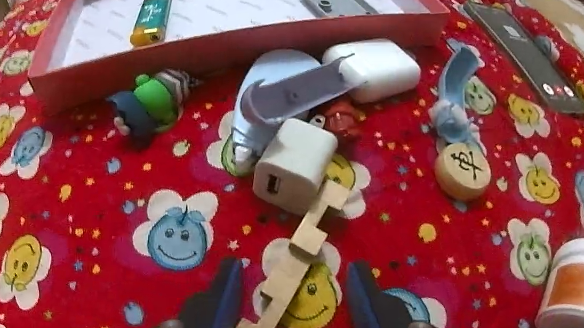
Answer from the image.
Prompt: Distance, the grey plate seen at [334, 0] to the white charger cube seen at [295, 165]? [cm] A rough figure will do.
Response: roughly 18 cm

Prompt: Distance, the wooden chess disc seen at [462, 165] to the red tray seen at [231, 46]? [cm] A rough figure will do.
Response: roughly 14 cm

Prompt: Distance, the lighter seen at [151, 16] to the red smiley bedspread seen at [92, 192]? [cm] A rough figure will do.
Response: roughly 14 cm

Prompt: Say which is nearer to the lens: the red smiley bedspread or the grey plate.
Response: the red smiley bedspread

Prompt: Is the lighter farther from the camera than the white charger cube, or is it the other way around?
Response: the lighter

Prompt: How long is the white charger cube, measured along its longest visible side? [cm] A rough figure will do.
Response: roughly 4 cm

